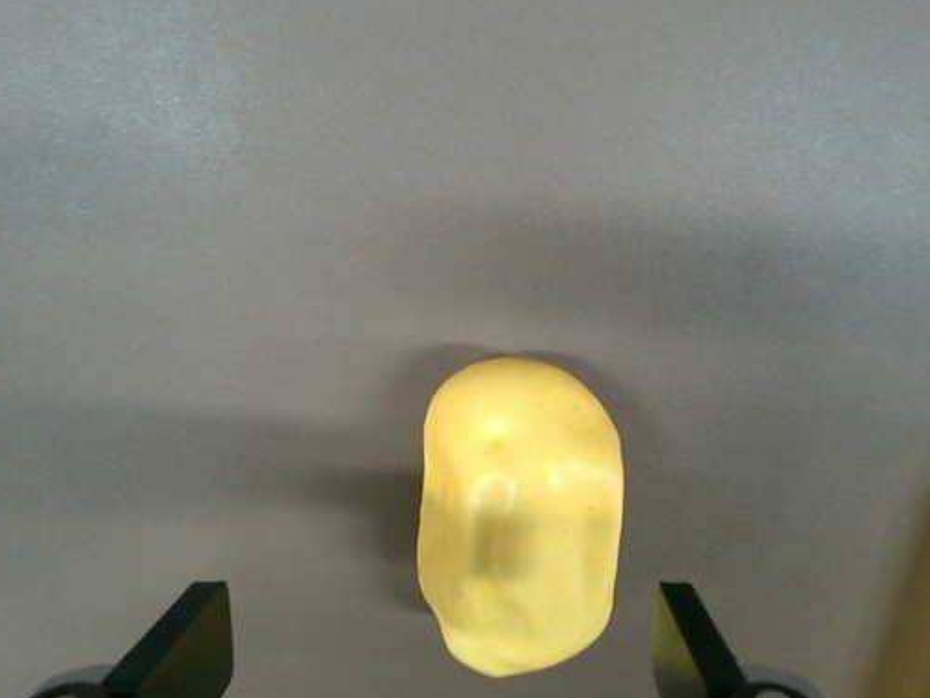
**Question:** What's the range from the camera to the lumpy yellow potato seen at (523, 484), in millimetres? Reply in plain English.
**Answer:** Seen from the camera, the lumpy yellow potato seen at (523, 484) lies at a depth of 171 mm.

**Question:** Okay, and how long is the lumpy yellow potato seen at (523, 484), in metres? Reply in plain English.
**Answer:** The object referred to as the lumpy yellow potato seen at (523, 484) is roughly 0.080 m long.

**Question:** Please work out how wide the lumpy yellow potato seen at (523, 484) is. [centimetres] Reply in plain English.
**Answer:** The estimated width of the lumpy yellow potato seen at (523, 484) is 5.4 cm.

